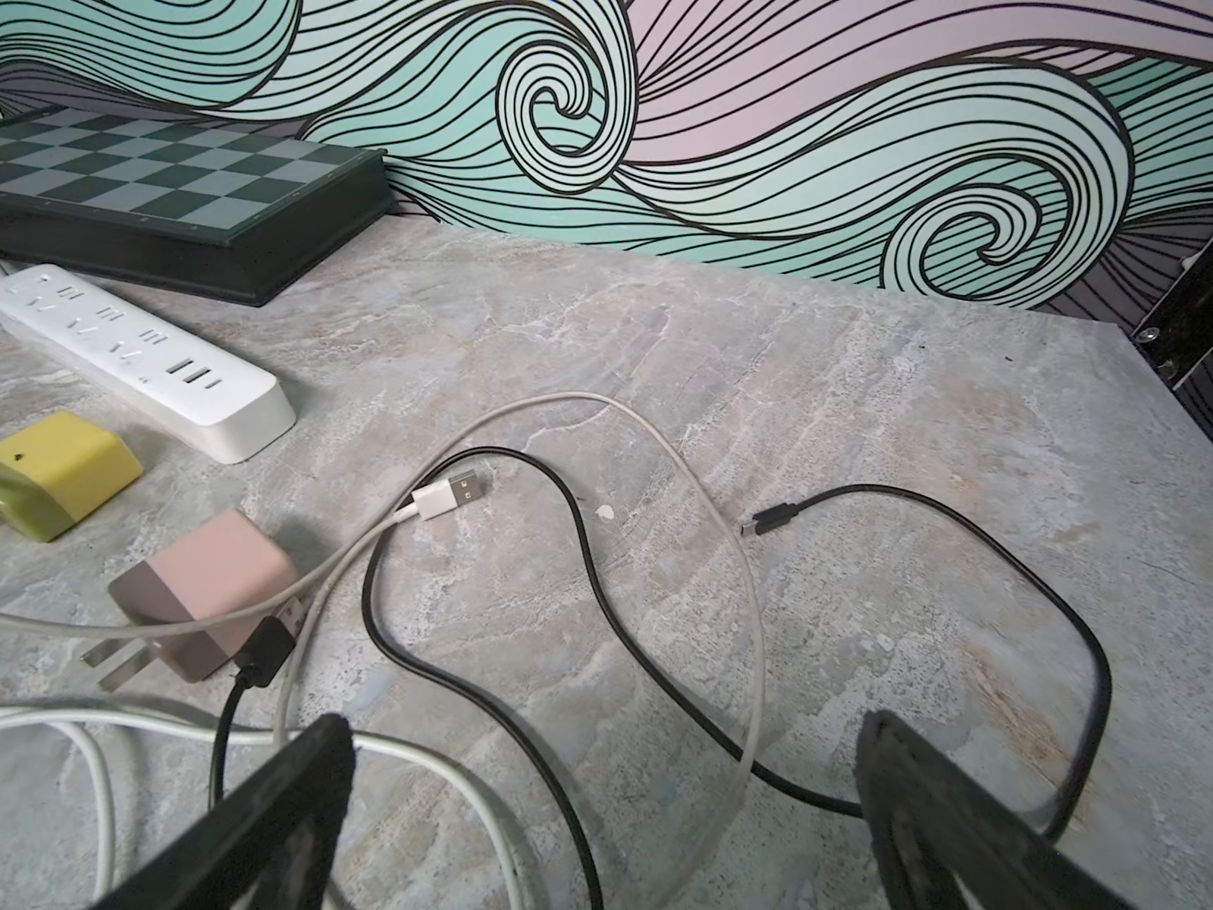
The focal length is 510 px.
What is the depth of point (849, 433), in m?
0.275
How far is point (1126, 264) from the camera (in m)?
0.382
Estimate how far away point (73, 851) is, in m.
0.148
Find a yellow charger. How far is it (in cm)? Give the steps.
Pixel: (42, 478)
Endpoints: (5, 439), (55, 537)
Size in pixels = sqrt((55 - 5)^2 + (537 - 439)^2) = 110 px
True size ≈ 4.7 cm
Depth = focal length * true size / size in pixels = 510 * 4.7 / 110 = 21.8 cm
